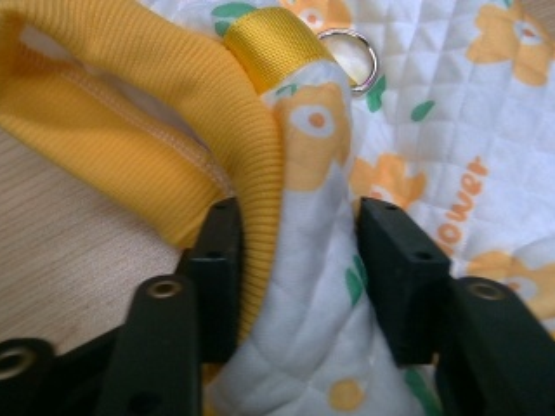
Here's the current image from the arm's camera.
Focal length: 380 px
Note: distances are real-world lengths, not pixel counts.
Operator: Say how far pixel (408, 252) is from pixel (267, 311). Reply in plain English.
Robot: Straight-line distance, pixel (408, 252) to pixel (267, 311): 30 millimeters.
Operator: Say how far pixel (167, 35) is from pixel (54, 201). Reply in plain English.
Robot: Straight-line distance, pixel (167, 35) to pixel (54, 201): 68 millimeters.
Operator: Say how far pixel (413, 267) is from pixel (304, 253). Reply in plain English.
Robot: Straight-line distance, pixel (413, 267) to pixel (304, 253): 21 millimeters.
Operator: Give me the depth of pixel (304, 253). Reply in plain English.
Robot: The estimated depth of pixel (304, 253) from the camera is 79 millimeters.
Operator: Which has more distance from the camera: pixel (413, 267) or pixel (54, 201)? Reply in plain English.
Robot: Comparing how far pixel (54, 201) and pixel (413, 267) are from the camera, the farther is pixel (54, 201).
